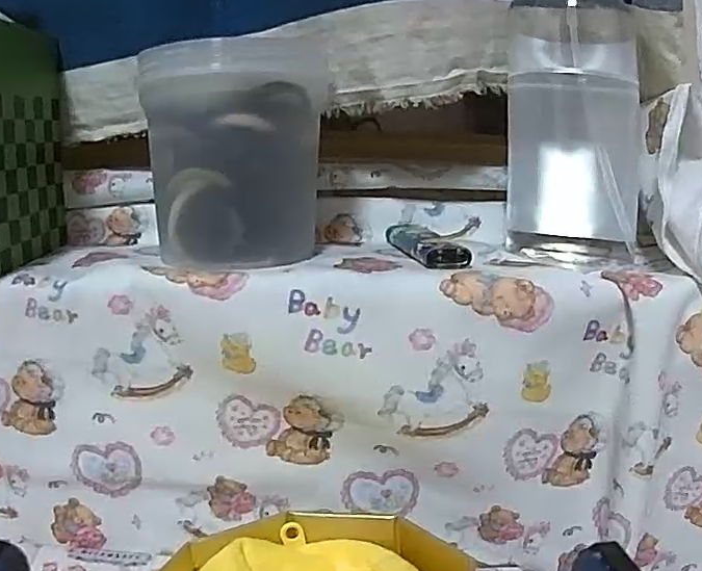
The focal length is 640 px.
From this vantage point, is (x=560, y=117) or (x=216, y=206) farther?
(x=560, y=117)

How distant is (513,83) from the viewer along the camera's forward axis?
1.009ft

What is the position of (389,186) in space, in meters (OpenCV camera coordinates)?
(0.023, -0.059, 0.375)

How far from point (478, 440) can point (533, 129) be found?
155 mm

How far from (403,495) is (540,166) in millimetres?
175

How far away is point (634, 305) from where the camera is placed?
0.262 metres

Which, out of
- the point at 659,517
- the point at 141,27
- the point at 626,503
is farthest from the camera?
the point at 141,27

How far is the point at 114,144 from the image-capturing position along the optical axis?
1.196 ft

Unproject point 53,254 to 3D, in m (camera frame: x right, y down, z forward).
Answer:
(-0.165, -0.021, 0.328)

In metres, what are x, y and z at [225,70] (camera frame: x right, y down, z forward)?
(-0.052, -0.094, 0.261)

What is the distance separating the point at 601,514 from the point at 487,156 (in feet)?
0.724

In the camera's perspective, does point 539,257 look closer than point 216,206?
No

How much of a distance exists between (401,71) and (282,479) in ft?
0.678

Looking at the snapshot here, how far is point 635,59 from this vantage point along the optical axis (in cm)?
28.8

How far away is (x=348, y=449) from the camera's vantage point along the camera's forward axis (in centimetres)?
28.4

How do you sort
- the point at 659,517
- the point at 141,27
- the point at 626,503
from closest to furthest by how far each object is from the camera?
the point at 626,503 → the point at 659,517 → the point at 141,27

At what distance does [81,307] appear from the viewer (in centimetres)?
26.7

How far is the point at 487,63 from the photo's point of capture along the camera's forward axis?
0.316 metres

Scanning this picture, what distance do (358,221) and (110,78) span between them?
6.58 inches

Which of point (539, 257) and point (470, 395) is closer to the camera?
point (470, 395)

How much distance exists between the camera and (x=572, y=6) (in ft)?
0.934

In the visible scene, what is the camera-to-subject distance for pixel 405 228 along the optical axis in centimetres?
34.4

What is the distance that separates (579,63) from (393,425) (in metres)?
0.201
